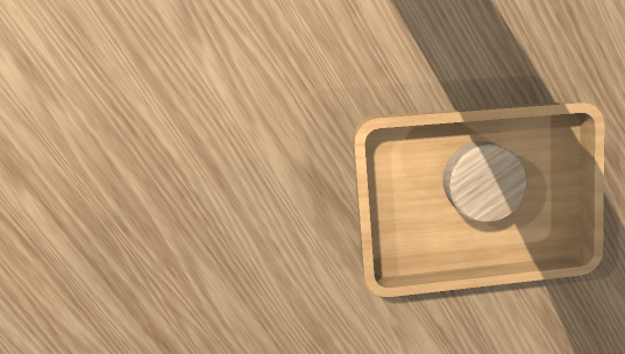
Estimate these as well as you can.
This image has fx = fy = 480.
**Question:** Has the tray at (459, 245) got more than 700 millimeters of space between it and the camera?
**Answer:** No.

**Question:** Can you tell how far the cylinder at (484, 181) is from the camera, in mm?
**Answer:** Close to 298 millimeters.

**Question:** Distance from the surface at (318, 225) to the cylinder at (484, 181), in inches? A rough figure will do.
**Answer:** Looks like 5 inches.

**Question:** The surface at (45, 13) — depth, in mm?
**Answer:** Approximately 311 millimeters.

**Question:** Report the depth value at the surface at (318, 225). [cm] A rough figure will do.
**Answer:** The depth is 33 centimeters.

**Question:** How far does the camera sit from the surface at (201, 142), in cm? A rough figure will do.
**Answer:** Looks like 32 centimeters.

